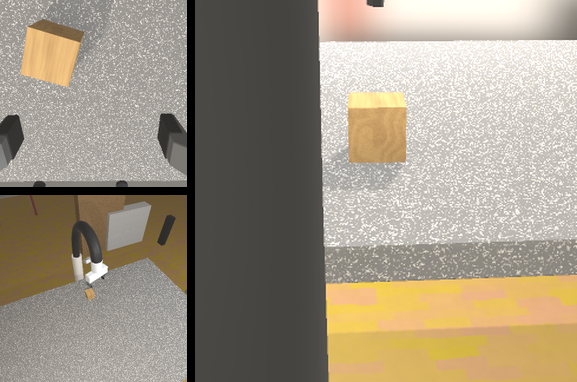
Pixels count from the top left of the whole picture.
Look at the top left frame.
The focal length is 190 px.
Q1. Based on this photo, what's the distance between the surface at (179, 178) and the cube @ (50, 52)? A rough figure will do. Spell it out.
A1. Three hundred thirty-two millimetres.

Q2. Verify: the surface at (28, 164) has smaller depth from the camera than the cube @ (50, 52). (Y/N)
A2. N.

Q3. How far is it from the surface at (59, 111) over to the surface at (28, 164)? A rough figure will do. Spell it out.
A3. One hundred thirty millimetres.

Q4. How far off is the surface at (85, 79) from whoever took this picture? A rough figure will do. Spell it out.
A4. Two hundred seventy-one millimetres.

Q5. Determine the distance from the surface at (70, 102) to the surface at (19, 153). A rough figure will do. Spell it out.
A5. One hundred thirty-nine millimetres.

